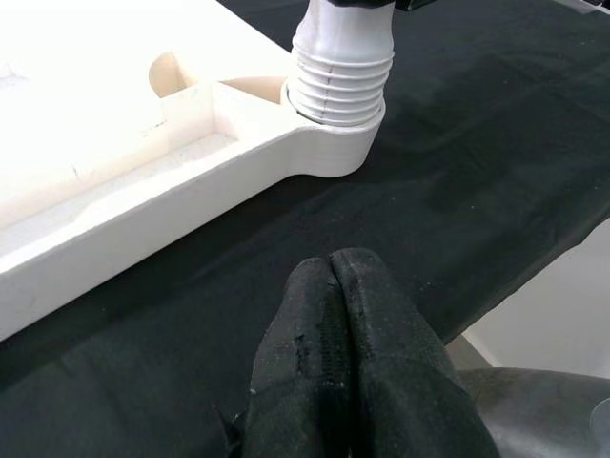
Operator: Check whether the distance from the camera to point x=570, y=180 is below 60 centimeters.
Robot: Yes.
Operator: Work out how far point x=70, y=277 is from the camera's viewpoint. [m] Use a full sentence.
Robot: Point x=70, y=277 appears at a camera distance of 0.187 meters.
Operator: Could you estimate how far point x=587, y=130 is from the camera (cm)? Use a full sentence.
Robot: The estimated depth of point x=587, y=130 from the camera is 34.1 centimeters.
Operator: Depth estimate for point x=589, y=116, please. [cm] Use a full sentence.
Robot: Relative to the camera, point x=589, y=116 sits at a depth of 35.4 centimeters.
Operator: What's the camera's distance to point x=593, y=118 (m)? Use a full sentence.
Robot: In camera coordinates, point x=593, y=118 has a depth of 0.353 meters.
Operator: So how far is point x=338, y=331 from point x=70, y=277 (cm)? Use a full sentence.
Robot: distance from point x=338, y=331 to point x=70, y=277 is roughly 17.0 centimeters
